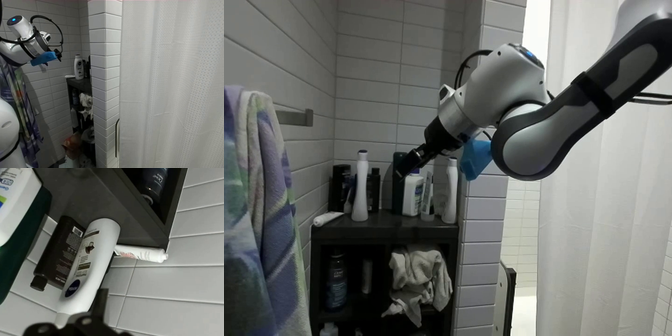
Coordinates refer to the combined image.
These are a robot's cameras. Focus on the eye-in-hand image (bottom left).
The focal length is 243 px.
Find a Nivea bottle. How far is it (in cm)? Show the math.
Pixel: (90, 263)
Edges: (69, 317), (108, 218)
Apparent span = √((108 - 69)² + (317 - 218)²) = 106 px
Real span ≈ 19.6 cm
Distance from the camera = focal length · real span / apparent span = 243 · 19.6 / 106 = 44.9 cm
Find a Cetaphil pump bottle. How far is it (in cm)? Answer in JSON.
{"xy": [15, 203], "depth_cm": 36.6}
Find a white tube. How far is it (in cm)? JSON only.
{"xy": [146, 253], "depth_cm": 51.7}
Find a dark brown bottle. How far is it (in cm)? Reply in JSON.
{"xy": [60, 250], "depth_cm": 48.7}
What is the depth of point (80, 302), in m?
0.412
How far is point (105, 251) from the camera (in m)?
0.447
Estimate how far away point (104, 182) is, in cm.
38.1
